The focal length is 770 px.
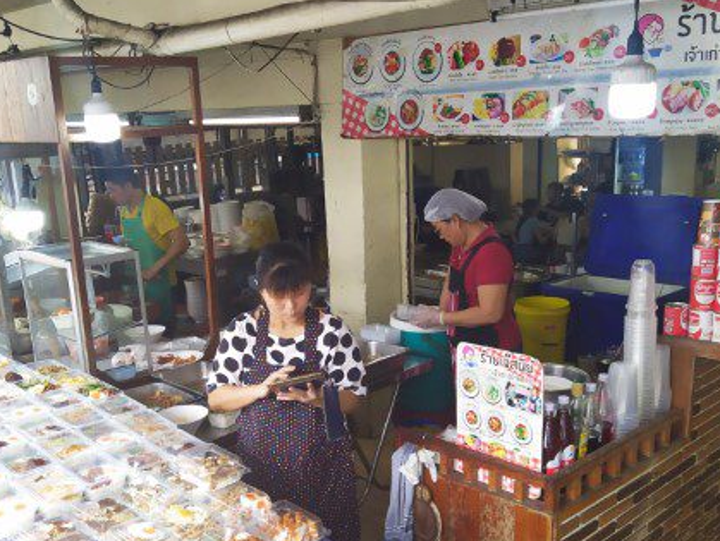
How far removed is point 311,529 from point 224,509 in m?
0.38

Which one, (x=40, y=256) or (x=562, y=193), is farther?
(x=562, y=193)

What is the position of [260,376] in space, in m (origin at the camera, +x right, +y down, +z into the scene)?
(-0.45, 0.48, 3.39)

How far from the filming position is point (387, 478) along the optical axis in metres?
5.65

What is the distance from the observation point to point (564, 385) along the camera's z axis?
3287 millimetres

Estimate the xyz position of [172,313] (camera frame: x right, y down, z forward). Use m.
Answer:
(-1.67, 0.39, 6.78)

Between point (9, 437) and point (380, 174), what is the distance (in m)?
3.88

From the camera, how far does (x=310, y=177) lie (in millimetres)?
10686

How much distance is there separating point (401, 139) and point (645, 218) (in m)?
2.10

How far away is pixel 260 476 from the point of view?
342cm

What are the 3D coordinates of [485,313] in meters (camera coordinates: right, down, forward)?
(0.78, 0.27, 4.74)

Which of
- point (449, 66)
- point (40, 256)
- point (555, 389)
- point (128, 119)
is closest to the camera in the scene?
point (555, 389)

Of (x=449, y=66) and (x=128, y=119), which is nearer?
(x=449, y=66)

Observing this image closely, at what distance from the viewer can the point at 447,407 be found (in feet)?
17.3

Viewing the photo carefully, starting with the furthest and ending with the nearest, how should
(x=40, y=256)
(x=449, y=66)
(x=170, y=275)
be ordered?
1. (x=170, y=275)
2. (x=449, y=66)
3. (x=40, y=256)

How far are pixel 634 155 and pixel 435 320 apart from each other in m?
4.83

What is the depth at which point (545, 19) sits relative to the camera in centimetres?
511

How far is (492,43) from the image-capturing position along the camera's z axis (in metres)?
5.42

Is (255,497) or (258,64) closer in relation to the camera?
(255,497)

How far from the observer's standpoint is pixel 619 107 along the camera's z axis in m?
3.57

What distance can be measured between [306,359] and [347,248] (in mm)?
3348

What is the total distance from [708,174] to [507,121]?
19.7ft

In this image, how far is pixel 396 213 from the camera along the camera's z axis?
6.66 metres
